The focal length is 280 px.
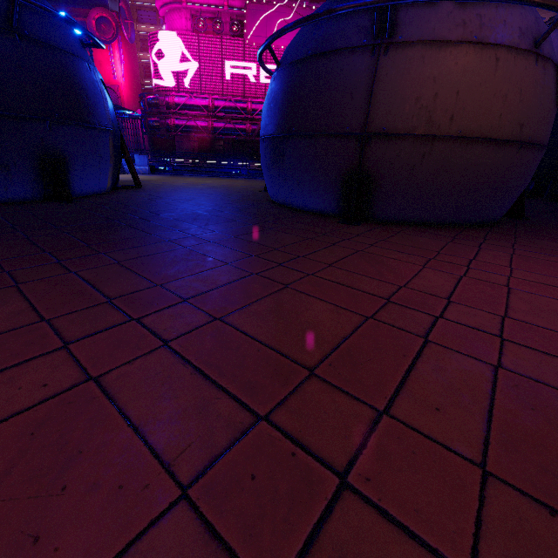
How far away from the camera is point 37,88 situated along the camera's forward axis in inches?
229

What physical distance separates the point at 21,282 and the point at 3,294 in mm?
237

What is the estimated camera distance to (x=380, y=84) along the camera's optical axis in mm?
5160

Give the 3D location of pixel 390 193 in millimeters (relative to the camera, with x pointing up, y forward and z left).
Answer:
(1778, 5836, -2325)

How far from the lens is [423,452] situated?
49.5 inches

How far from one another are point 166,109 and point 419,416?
153 feet

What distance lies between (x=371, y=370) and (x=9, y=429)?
1.87 meters

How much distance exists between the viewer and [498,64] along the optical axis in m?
4.93

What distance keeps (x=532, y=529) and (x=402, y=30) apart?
6.86m

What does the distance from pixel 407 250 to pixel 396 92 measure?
3105 mm

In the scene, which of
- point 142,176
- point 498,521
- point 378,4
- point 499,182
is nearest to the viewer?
point 498,521

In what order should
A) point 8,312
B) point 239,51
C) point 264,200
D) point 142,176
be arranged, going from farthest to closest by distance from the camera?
point 239,51 → point 142,176 → point 264,200 → point 8,312

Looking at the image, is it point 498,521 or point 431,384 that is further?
point 431,384

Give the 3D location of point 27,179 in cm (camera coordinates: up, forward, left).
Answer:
(220, 615, 554)

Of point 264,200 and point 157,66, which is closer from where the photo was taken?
point 264,200

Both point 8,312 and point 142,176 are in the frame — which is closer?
point 8,312

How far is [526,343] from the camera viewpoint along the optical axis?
6.89 feet

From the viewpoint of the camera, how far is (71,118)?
650 cm

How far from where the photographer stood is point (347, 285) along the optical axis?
9.62ft

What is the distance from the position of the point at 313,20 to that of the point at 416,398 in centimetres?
685

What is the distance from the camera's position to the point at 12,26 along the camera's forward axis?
216 inches

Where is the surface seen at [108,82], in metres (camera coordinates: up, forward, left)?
(30.39, 43.12, 26.35)

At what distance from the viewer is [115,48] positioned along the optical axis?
41.6 meters
